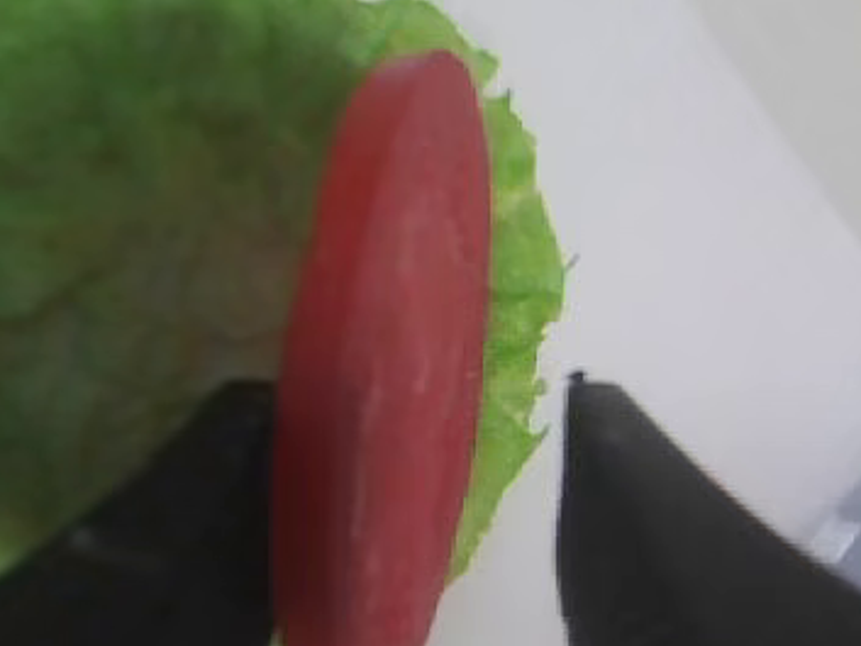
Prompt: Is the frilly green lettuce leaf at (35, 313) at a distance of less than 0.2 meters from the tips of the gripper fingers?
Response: Yes.

